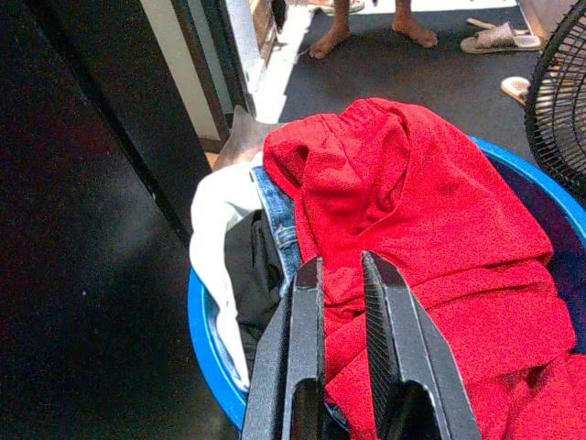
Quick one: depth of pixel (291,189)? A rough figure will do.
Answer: It's roughly 30 cm from the lens.
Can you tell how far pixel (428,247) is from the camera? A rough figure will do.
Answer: 26 cm from the camera.
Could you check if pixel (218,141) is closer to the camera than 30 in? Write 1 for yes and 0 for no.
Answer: 0
